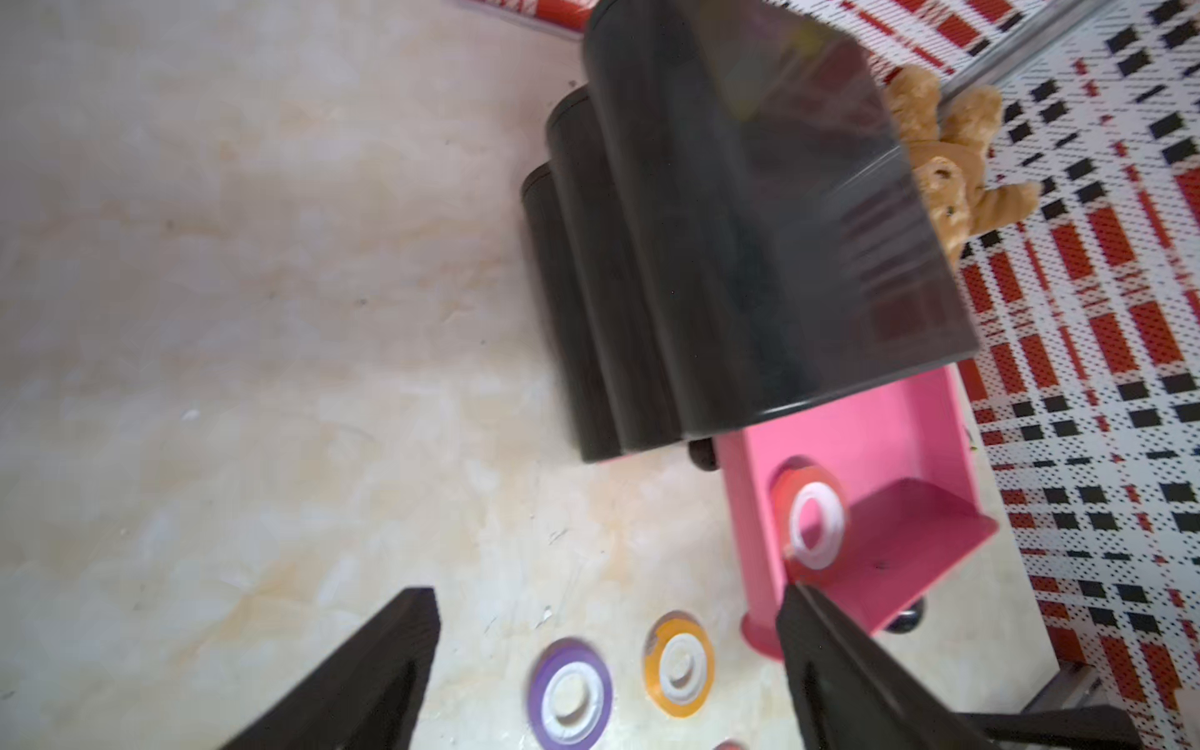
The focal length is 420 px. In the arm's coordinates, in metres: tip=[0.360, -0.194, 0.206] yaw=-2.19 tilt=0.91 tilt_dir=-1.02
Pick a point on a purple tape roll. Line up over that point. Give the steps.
Purple tape roll: pixel (572, 657)
Spot straight below the gripper: (464, 561)
Gap right in the picture ≈ 0.070 m
Gap up in the picture ≈ -0.053 m
Picture right, in the arm's axes = (cos(yaw), sin(yaw)) = (cos(-2.19), sin(-2.19)) = (-0.580, -0.814)
Picture up, in the arm's axes = (-sin(yaw), cos(yaw)) = (0.814, -0.580)
Move = gap right × picture right + gap up × picture up = 0.070 × (-0.580, -0.814) + (-0.053) × (0.814, -0.580) = (-0.084, -0.026) m
Goal = tip + move = (0.360, -0.194) + (-0.084, -0.026) = (0.276, -0.220) m
Distance to move = √((-0.084)² + (-0.026)²) = 0.088 m
Already lined up (within 0.02 m)? 0.088 ≥ 0.02, so no
